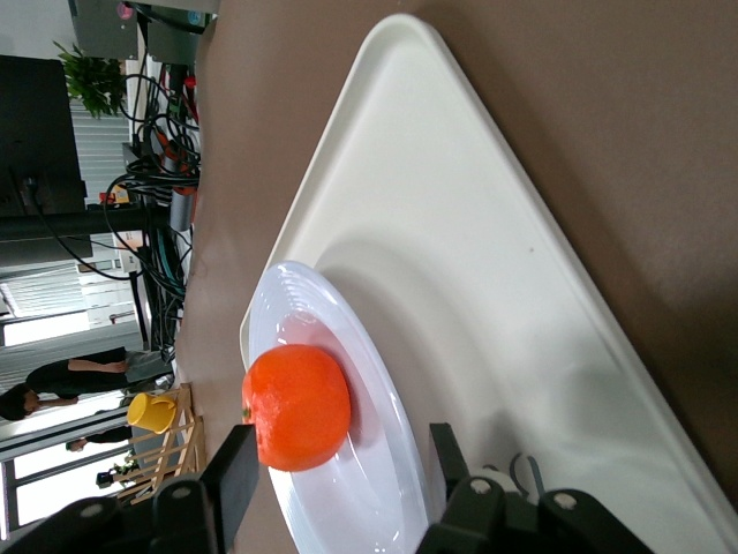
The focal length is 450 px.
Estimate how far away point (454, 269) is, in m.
0.185
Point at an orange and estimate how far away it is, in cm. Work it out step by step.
Pixel: (298, 407)
Endpoints: (297, 344), (297, 471)
Span in pixels = 471 - 344 = 127 px
Real span ≈ 6.8 cm
Depth = focal length · real span / span in pixels = 450 · 6.8 / 127 = 24.1 cm
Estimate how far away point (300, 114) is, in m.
0.292
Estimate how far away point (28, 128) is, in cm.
65.7
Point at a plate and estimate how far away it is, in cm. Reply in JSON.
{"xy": [381, 462], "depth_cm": 24.0}
